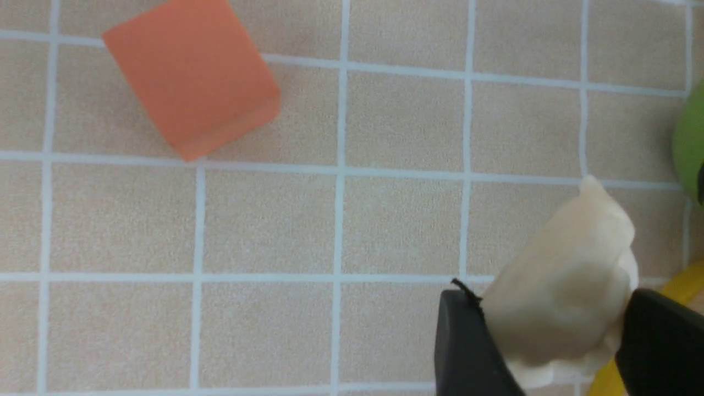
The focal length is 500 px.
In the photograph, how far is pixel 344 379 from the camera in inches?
7.43

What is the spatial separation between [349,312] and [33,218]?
116mm

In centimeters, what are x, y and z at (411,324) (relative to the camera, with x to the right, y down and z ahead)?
(2.2, 4.7, 19.4)

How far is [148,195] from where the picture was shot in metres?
0.178

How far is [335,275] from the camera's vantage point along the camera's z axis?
189 millimetres

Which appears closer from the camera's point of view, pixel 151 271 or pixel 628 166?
pixel 151 271

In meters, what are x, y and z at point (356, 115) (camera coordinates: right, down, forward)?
(0.000, -0.035, 0.193)

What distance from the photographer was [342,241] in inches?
7.48

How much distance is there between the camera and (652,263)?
21.3 centimetres

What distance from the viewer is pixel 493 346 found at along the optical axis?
8.9 cm

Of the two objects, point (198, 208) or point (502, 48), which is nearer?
point (198, 208)

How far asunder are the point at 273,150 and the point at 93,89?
0.215 ft

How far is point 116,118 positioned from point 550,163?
169 millimetres

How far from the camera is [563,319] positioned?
0.127 m

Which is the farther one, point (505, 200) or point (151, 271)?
point (505, 200)

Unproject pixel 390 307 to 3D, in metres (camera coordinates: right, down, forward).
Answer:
(0.014, 0.040, 0.193)

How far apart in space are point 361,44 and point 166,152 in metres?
0.084

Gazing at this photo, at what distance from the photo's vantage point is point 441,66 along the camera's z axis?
0.655 feet

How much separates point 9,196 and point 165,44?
0.266ft

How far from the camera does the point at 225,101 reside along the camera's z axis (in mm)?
148

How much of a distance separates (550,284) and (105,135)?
153mm
